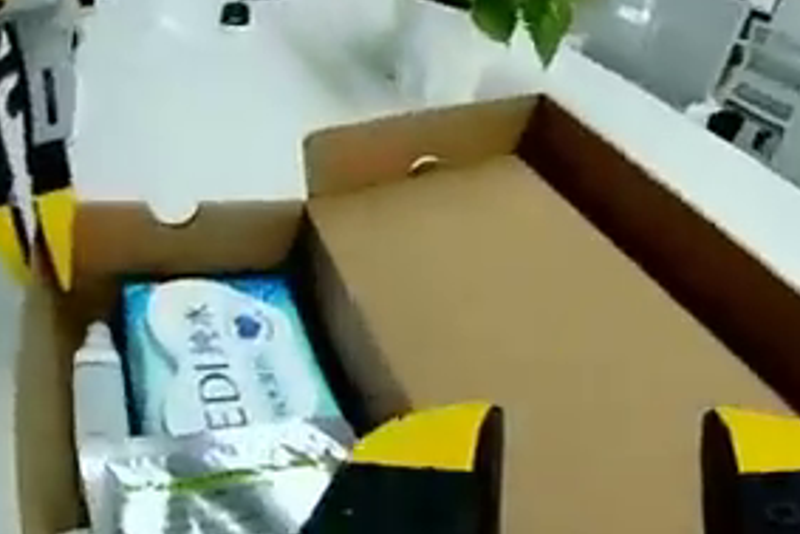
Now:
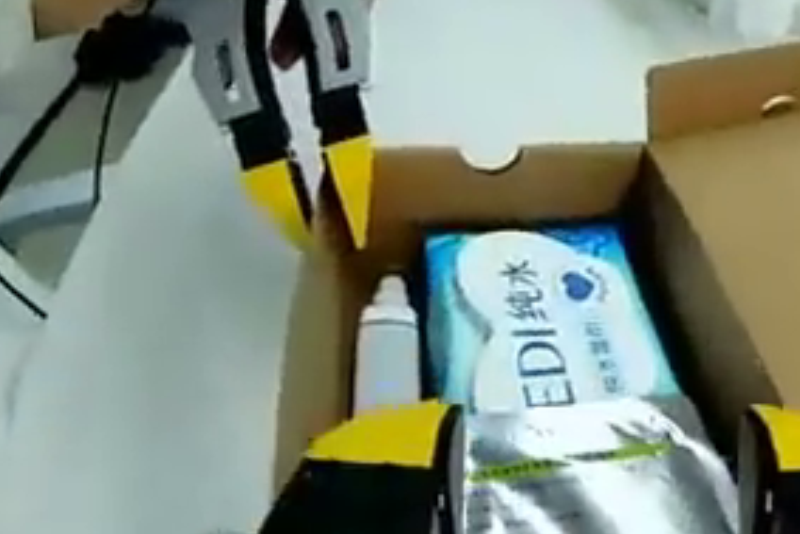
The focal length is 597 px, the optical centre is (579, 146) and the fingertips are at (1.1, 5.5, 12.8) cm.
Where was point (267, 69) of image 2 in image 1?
out of view
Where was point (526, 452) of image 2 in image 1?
[213, 466]
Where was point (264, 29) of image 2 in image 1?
out of view
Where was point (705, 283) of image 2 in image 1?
[355, 326]
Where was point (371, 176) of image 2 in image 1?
[73, 227]
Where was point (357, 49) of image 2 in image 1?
[64, 106]
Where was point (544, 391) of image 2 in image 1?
[222, 415]
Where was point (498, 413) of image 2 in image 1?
[187, 434]
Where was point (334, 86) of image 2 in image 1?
[45, 139]
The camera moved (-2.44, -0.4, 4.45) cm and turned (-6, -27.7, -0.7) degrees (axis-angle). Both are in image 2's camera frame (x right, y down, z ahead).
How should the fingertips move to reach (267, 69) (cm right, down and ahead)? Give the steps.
Same point in image 1: out of view, so can't triangulate
Depth: about 23.5 cm
Right of the camera: about -13.8 cm
Down from the camera: about -3.4 cm
From the fingertips = (right, down, depth) - fingertips = (-13.8, -3.4, 23.5) - (1.1, 5.5, 12.8) = (-14.9, -8.9, 10.7) cm
Would closing now pinch that exact spot? no
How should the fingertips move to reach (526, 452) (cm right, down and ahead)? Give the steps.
Same point in image 1: (213, 466)
Lens distortion: too large to triangulate
Depth: about 17.7 cm
Right of the camera: about -1.7 cm
Down from the camera: about 10.1 cm
From the fingertips = (right, down, depth) - fingertips = (-1.7, 10.1, 17.7) - (1.1, 5.5, 12.8) = (-2.8, 4.6, 4.9) cm
Would closing now pinch that exact spot? no
